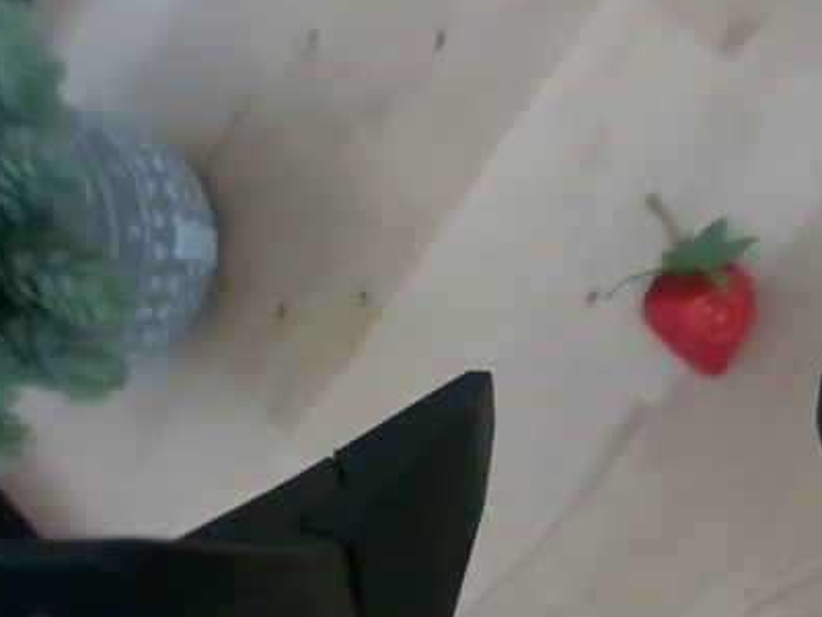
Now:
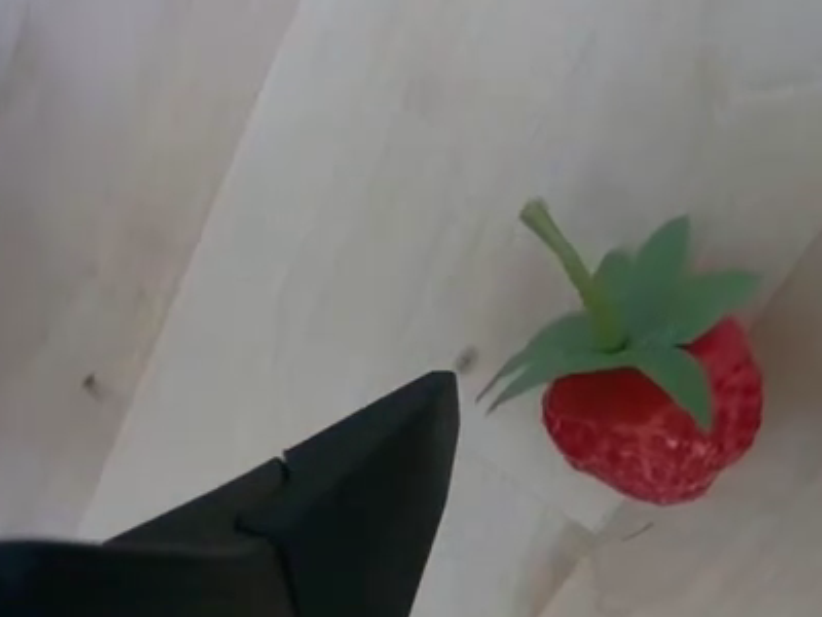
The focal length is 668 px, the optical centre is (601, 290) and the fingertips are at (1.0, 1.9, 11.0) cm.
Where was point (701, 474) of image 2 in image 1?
[720, 332]
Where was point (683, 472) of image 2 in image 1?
[711, 329]
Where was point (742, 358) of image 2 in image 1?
[749, 285]
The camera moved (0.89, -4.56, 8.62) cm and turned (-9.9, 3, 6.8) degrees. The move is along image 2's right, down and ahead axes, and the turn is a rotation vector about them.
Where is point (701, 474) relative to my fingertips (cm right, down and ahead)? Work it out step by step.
Same point in image 1: (720, 332)
Lens distortion: small
Corrected for the turn = (720, 332) rotated by (9.9, -3, -6.8) degrees = (682, 204)
Shift in y = 204 − 474 = -270 px
Pixels from centre = 204 − 290 = -86 px
Depth = (focal length × move down − pixels from centre × move ahead) ÷ shift = (668 × (-4.56) − (-86) × 8.62) ÷ (-270) = (-3046.08 − (-741.32)) ÷ (-270) = -2304.76 ÷ (-270) = 8.5 cm
Right of the camera = (x − centre x) × depth ÷ focal length = (701 − 601) × 8.5 ÷ 668 = 1.3 cm
Down from the camera = (y − centre y) × depth ÷ focal length = (474 − 290) × 8.5 ÷ 668 = 2.3 cm
From the fingertips = (right, down, depth) − fingertips = (1.3, 2.3, 8.5) − (1.0, 1.9, 11.0) = (0.3, 0.4, -2.5) cm
Is that point where the fingertips would close? yes
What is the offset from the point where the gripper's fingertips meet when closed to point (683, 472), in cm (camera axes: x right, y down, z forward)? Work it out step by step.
Same point in image 1: (711, 329)
Lens distortion: small
Corrected for the turn = (711, 329) rotated by (9.9, -3, -6.8) degrees = (673, 202)
Shift in y = 202 − 472 = -270 px
Pixels from centre = 202 − 290 = -88 px
Depth = (focal length × move down − pixels from centre × move ahead) ÷ shift = (668 × (-4.56) − (-88) × 8.62) ÷ (-270) = (-3046.08 − (-758.56)) ÷ (-270) = -2287.52 ÷ (-270) = 8.5 cm
Right of the camera = (x − centre x) × depth ÷ focal length = (683 − 601) × 8.5 ÷ 668 = 1.0 cm
Down from the camera = (y − centre y) × depth ÷ focal length = (472 − 290) × 8.5 ÷ 668 = 2.3 cm
From the fingertips = (right, down, depth) − fingertips = (1.0, 2.3, 8.5) − (1.0, 1.9, 11.0) = (0.0, 0.4, -2.5) cm
Is that point where the fingertips would close? yes
